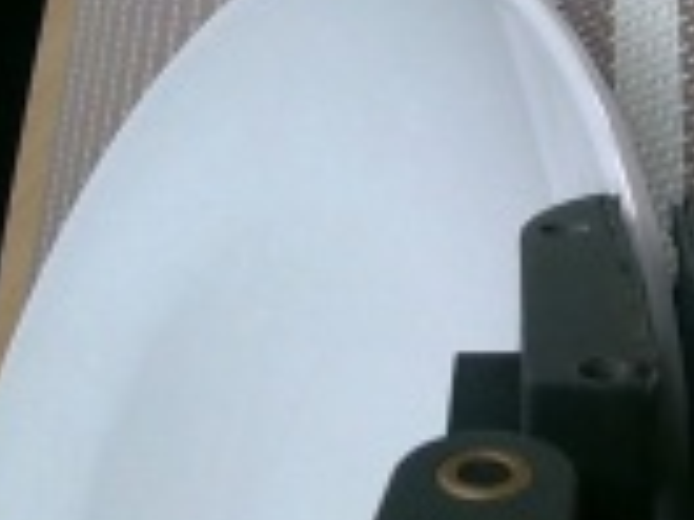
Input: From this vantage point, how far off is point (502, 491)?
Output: 66 mm
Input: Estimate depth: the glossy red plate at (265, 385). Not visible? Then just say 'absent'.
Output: absent
